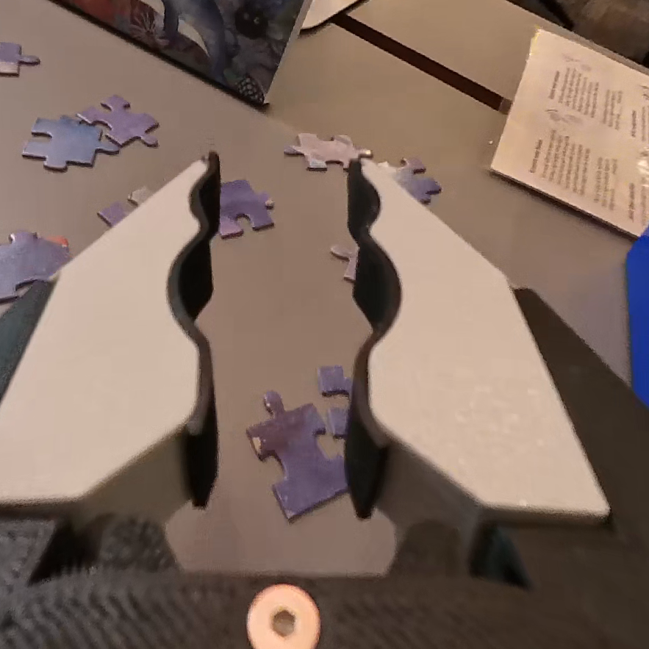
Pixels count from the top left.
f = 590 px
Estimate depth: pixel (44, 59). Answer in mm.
About 292 millimetres.

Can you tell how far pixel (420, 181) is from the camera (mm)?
About 317 millimetres.

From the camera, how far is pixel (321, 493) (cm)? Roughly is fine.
About 21 centimetres.

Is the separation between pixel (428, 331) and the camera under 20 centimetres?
Yes.

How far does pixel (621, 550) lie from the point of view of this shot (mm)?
About 66 millimetres.

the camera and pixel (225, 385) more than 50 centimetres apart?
No.

